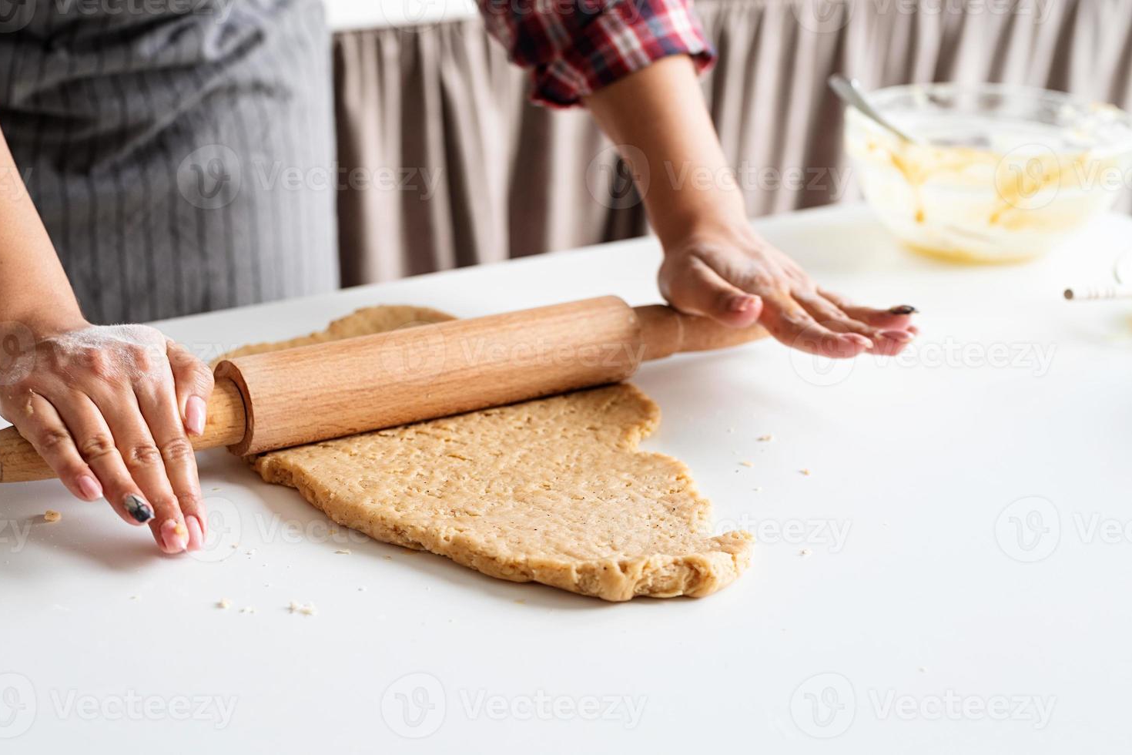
est. distance the wooden rolling pin located at <416, 377> to the rolled dough located at <522, 488> (centimetres): 8.5
depth at the rolled dough (centimetres): 81.3
